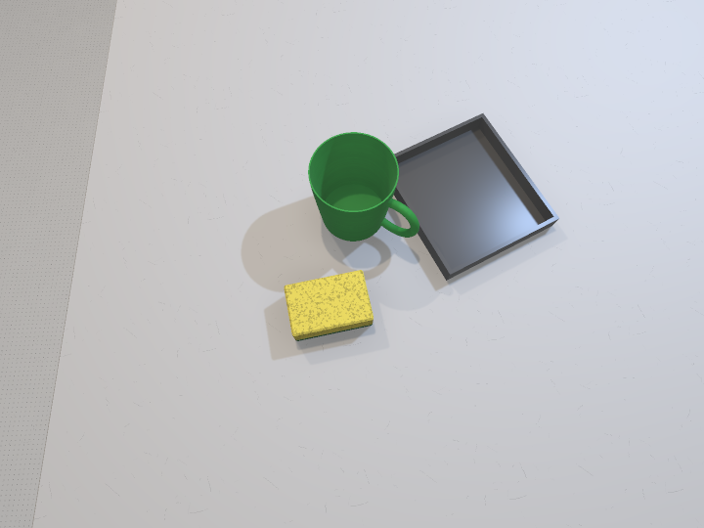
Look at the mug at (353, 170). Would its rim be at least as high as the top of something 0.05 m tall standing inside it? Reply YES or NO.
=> YES.
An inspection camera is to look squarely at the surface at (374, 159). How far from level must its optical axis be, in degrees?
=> 5°.
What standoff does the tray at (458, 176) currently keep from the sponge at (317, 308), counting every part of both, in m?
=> 0.09 m.
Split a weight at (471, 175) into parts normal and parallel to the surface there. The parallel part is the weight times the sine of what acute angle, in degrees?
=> 0°.
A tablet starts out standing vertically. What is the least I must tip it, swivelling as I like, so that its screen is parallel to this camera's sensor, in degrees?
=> 71°.
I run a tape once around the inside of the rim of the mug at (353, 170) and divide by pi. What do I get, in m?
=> 0.09 m.
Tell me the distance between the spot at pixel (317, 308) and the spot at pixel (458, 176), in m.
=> 0.25 m.
